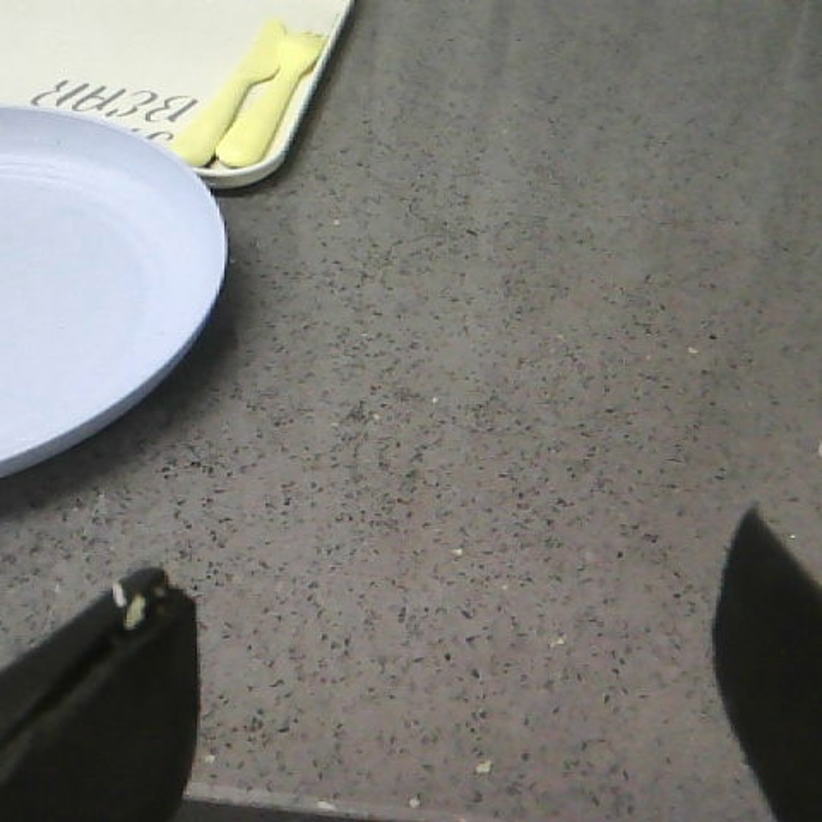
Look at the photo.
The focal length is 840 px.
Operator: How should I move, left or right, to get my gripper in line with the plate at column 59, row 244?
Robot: left
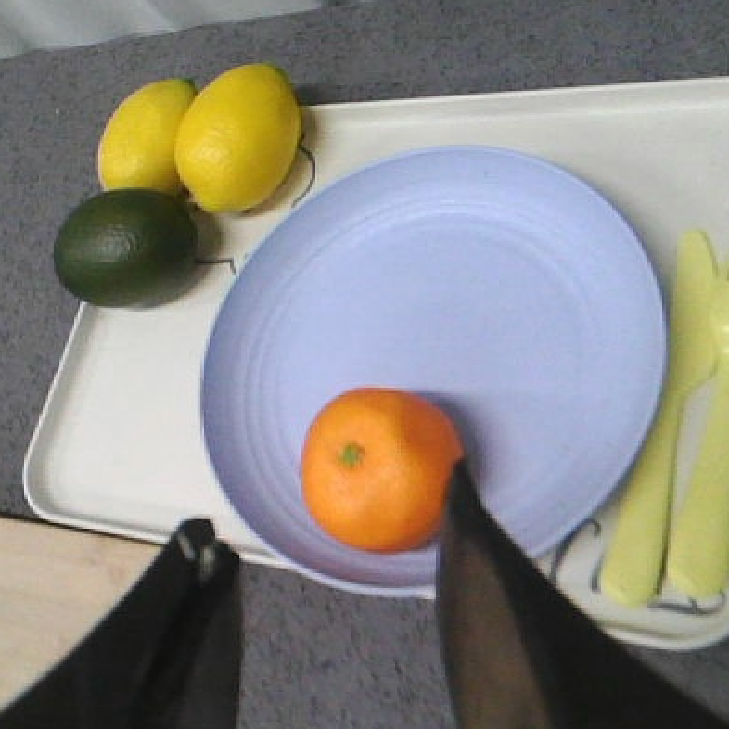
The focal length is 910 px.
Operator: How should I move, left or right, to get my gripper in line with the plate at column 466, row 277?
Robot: right
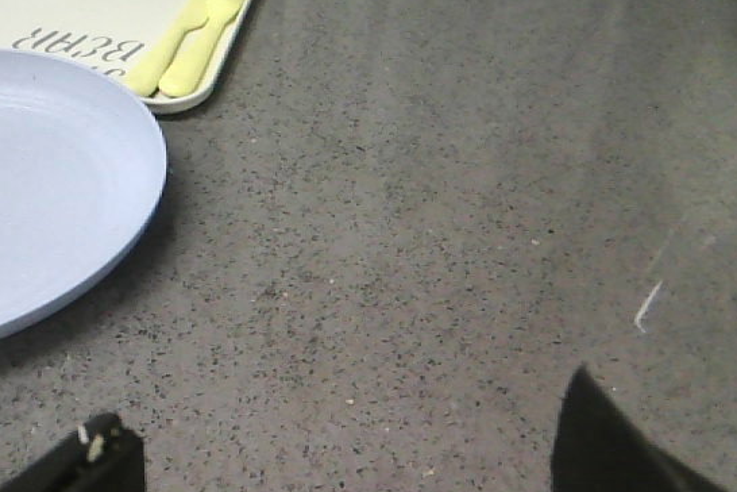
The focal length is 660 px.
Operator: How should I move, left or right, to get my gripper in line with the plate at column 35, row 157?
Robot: left
